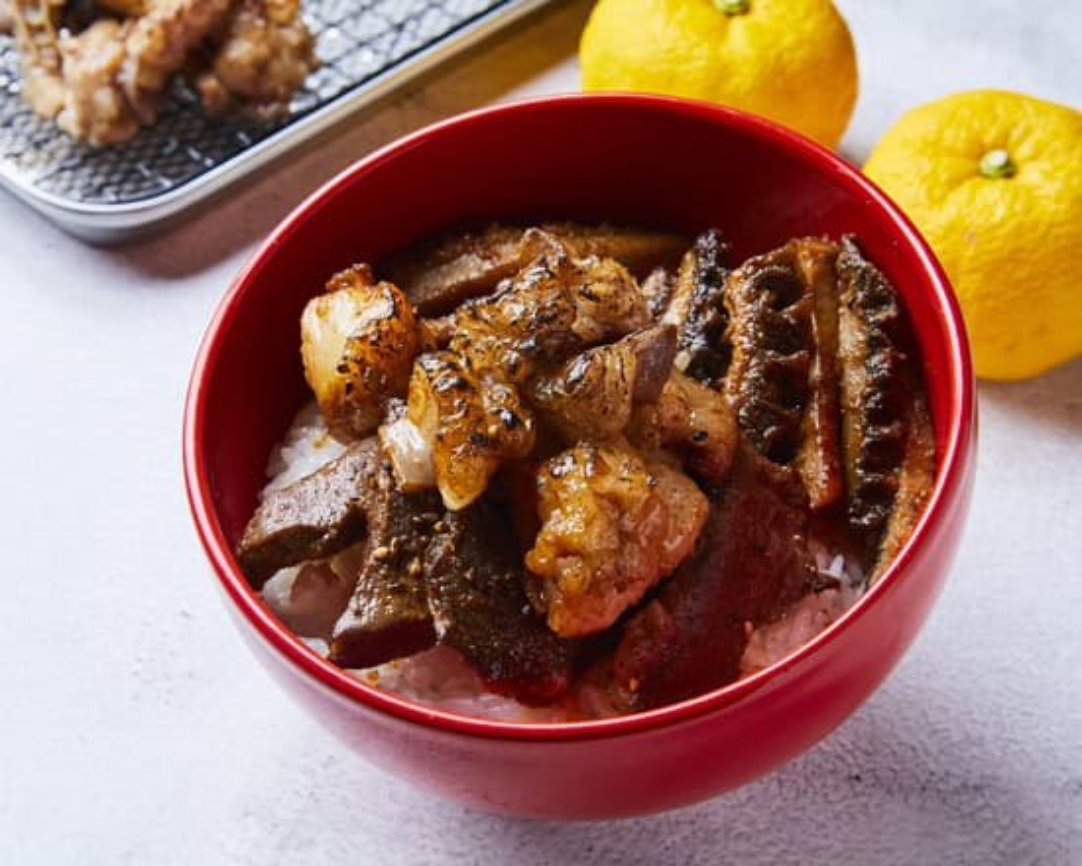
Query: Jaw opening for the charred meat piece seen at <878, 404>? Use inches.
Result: 0.6 inches
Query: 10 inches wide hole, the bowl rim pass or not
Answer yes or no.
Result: yes
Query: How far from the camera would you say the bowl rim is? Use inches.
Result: 13.8 inches
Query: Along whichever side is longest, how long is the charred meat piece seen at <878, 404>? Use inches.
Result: 2.2 inches
